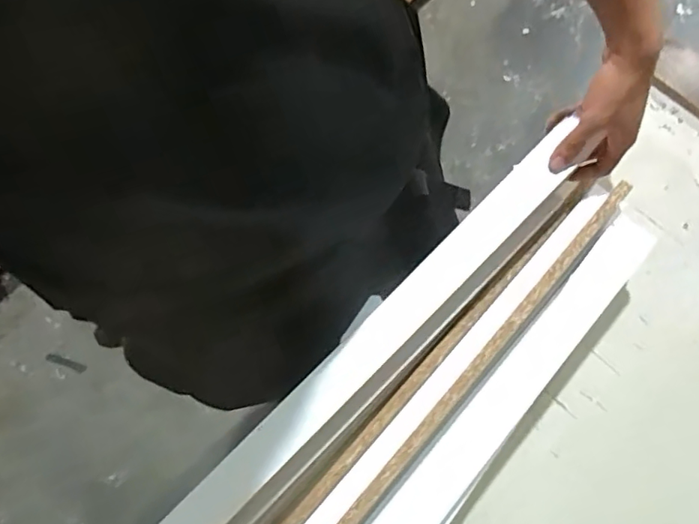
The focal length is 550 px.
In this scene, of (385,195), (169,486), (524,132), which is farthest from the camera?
(524,132)

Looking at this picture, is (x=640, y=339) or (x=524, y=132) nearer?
(x=640, y=339)

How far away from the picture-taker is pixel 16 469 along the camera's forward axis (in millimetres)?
1417

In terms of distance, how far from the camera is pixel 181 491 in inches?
52.60

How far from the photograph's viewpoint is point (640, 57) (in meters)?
0.509

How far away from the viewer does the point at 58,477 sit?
4.632 feet

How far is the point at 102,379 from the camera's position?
4.932ft

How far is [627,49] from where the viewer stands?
509 mm

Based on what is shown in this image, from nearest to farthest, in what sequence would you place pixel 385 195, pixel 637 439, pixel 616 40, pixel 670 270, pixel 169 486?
1. pixel 385 195
2. pixel 616 40
3. pixel 637 439
4. pixel 670 270
5. pixel 169 486

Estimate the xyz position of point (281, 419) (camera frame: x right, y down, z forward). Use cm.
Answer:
(-6.4, 15.5, 53.2)

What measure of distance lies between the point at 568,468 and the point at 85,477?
1.265m

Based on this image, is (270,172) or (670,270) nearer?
(270,172)

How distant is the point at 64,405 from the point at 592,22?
6.082ft

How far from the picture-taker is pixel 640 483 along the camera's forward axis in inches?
21.97

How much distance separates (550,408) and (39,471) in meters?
1.328

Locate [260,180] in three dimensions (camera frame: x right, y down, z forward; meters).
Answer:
(-0.058, -0.053, 0.386)

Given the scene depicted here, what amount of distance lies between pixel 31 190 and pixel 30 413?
52.92 inches

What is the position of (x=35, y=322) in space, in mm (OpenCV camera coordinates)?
(-816, 169, 1536)

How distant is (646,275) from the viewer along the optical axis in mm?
646

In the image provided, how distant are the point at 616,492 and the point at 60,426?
1.382 meters

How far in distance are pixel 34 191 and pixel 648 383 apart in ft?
2.045

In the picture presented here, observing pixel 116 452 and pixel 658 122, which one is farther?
pixel 116 452

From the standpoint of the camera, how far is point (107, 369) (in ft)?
4.910
